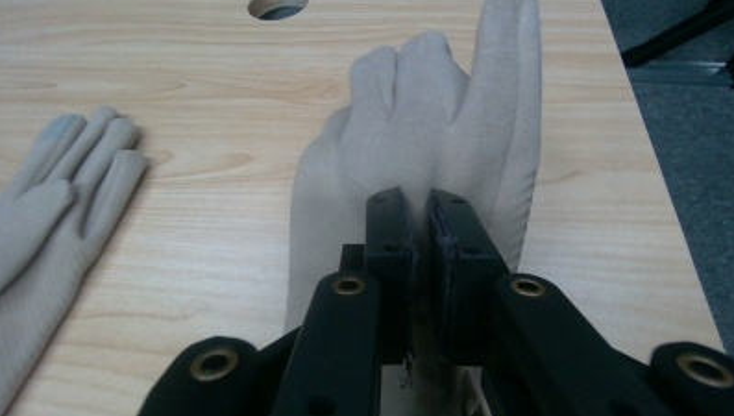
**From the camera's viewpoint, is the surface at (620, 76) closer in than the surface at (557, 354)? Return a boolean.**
False

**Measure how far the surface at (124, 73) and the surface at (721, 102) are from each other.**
Approximately 135.2 cm.

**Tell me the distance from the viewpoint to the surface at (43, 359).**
Approximately 18.0 cm.

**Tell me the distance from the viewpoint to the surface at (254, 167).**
Approximately 23.1 cm.

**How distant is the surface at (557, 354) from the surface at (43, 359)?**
Approximately 21.7 cm.

